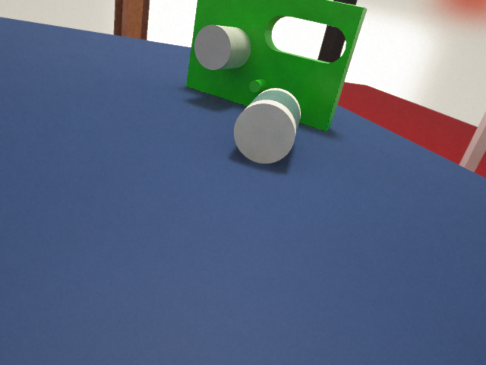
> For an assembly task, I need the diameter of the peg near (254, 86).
About 1.4 cm
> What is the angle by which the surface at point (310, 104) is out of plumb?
About 0°
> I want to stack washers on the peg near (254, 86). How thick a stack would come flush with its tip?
About 2.1 cm
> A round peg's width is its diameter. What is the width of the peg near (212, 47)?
About 4.8 cm
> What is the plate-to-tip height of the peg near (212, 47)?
About 5.2 cm
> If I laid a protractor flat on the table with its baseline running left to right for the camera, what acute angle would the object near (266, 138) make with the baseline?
About 78°
